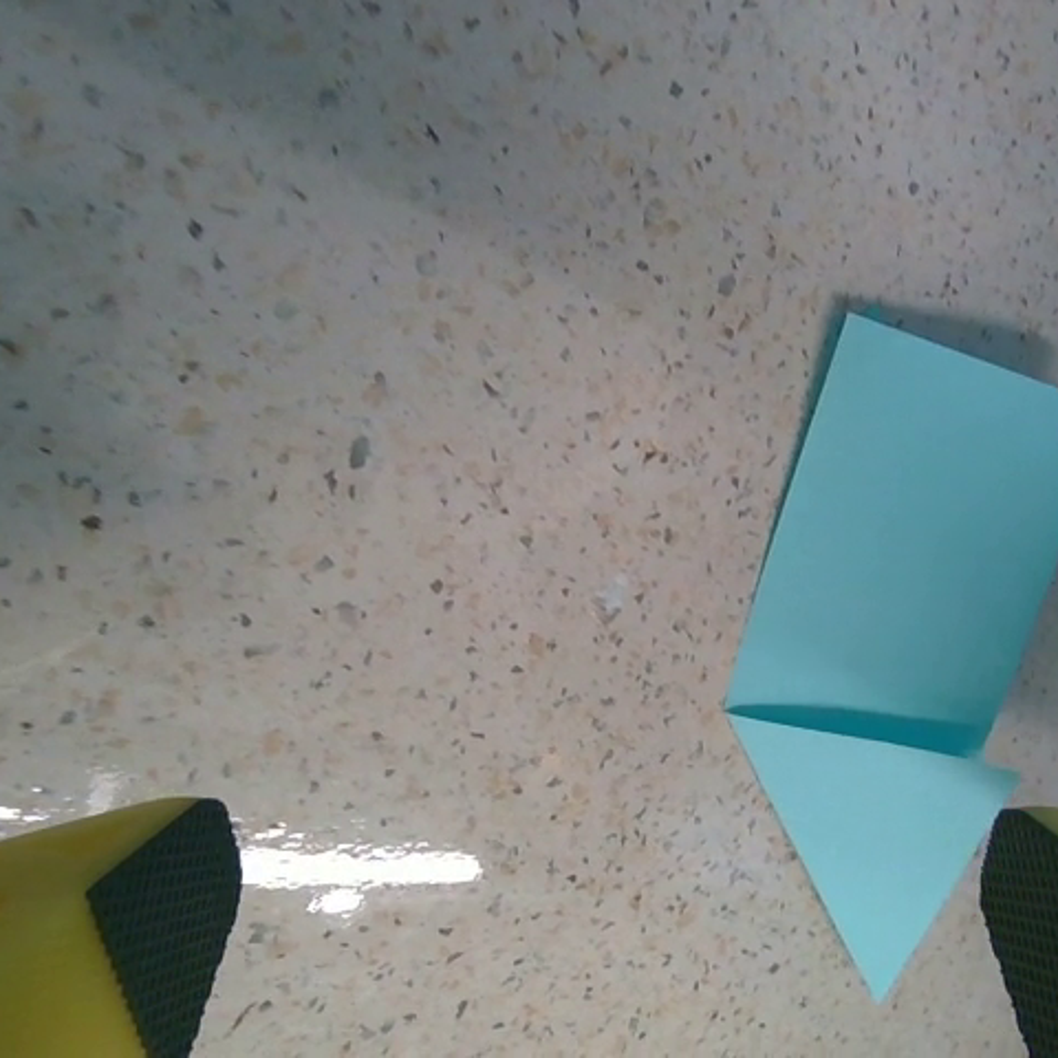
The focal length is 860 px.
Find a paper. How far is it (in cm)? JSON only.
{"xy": [942, 472], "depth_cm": 23.7}
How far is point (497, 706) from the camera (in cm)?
17.3
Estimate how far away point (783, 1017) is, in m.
0.256
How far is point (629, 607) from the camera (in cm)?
18.6
